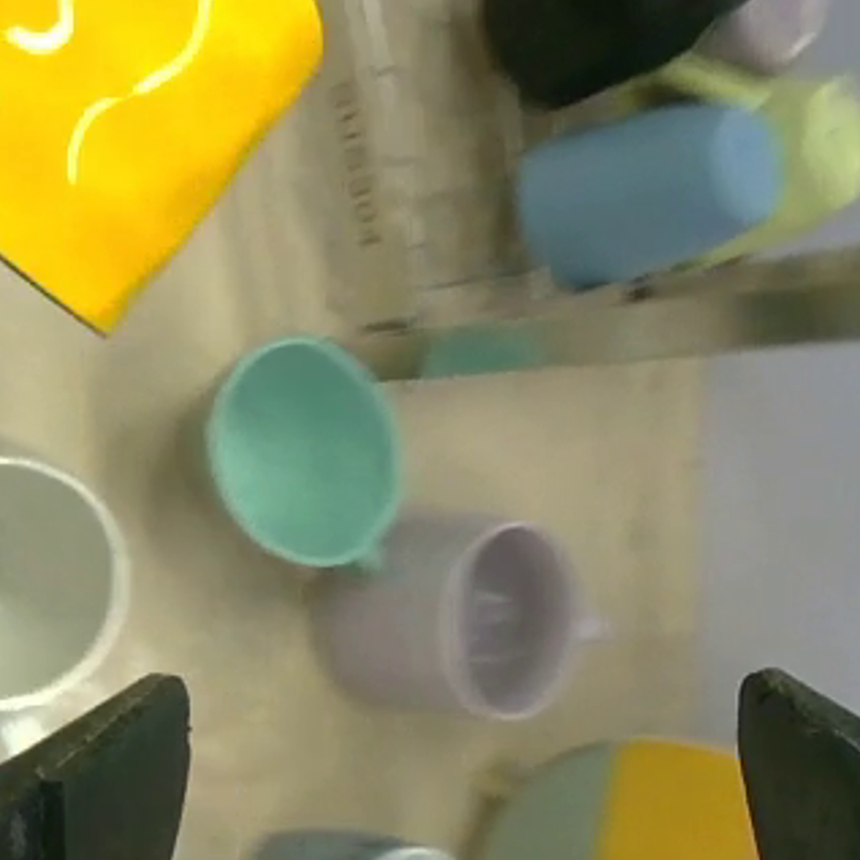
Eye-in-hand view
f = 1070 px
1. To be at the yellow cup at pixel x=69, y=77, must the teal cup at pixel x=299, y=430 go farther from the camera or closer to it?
Closer
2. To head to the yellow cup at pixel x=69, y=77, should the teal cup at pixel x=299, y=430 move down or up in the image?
Up
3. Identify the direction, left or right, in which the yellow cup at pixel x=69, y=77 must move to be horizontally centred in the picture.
Right
